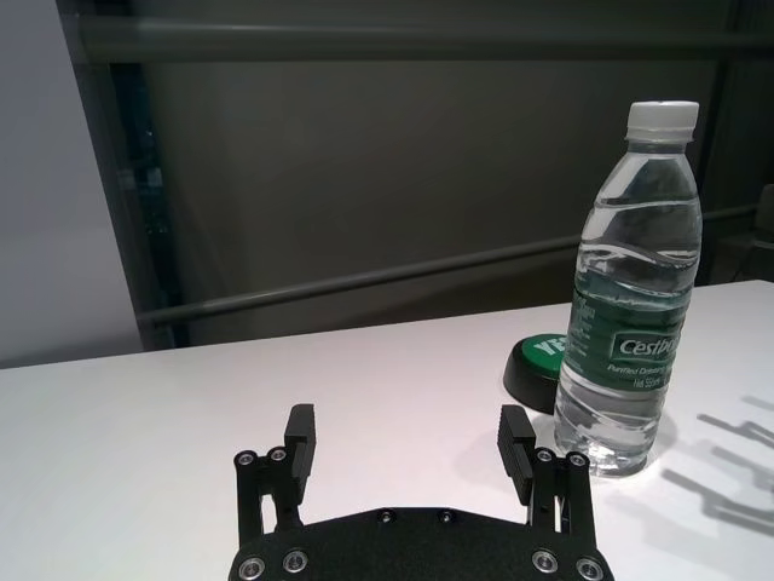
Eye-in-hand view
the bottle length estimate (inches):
9.0
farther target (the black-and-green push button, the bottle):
black-and-green push button
